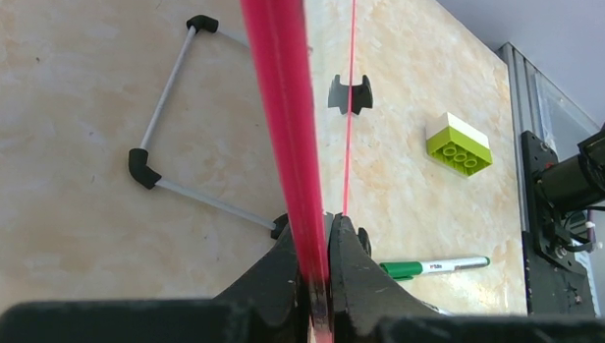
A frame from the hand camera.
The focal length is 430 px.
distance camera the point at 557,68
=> 737mm.
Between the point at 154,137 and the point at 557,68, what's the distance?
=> 738mm.
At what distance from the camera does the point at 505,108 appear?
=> 595mm.
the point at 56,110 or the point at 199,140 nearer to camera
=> The point at 56,110.
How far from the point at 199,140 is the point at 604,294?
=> 530mm.
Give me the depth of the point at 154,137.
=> 275mm.
